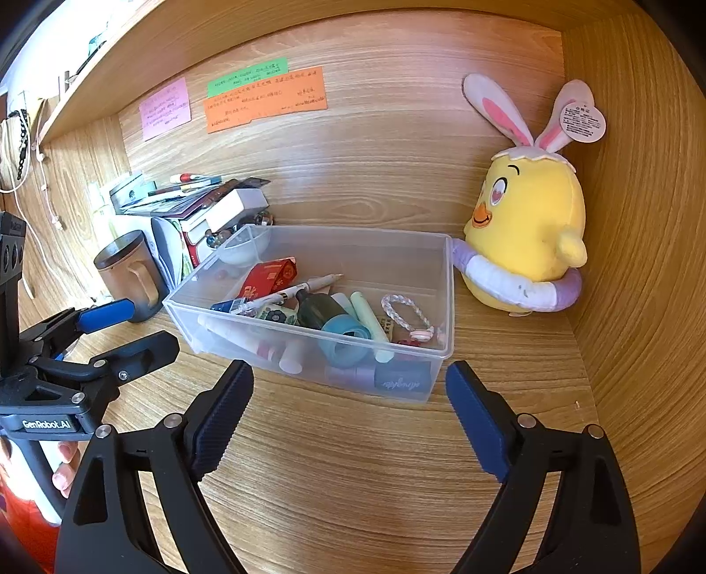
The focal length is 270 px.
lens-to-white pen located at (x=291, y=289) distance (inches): 11.5
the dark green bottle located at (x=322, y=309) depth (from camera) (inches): 9.2
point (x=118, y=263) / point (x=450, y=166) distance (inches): 17.9
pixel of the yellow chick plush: (x=530, y=234)
